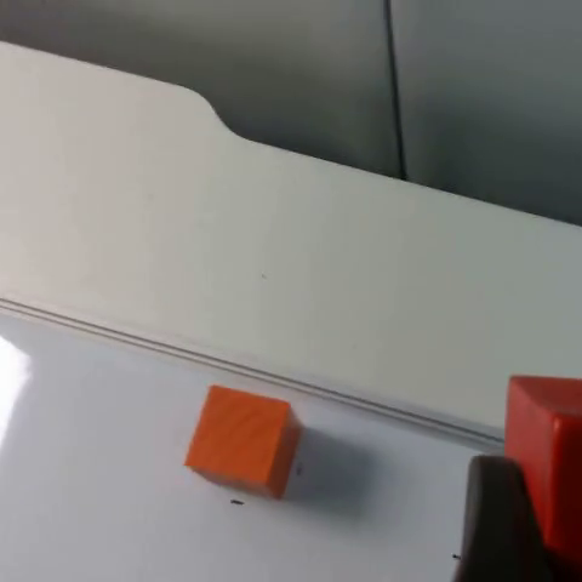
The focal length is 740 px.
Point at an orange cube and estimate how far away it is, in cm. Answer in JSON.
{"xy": [246, 435], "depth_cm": 41.2}
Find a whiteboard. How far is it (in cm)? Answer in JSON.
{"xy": [103, 503], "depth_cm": 46.0}
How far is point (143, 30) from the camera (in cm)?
59.5
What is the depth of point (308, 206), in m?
0.532
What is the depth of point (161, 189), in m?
0.543
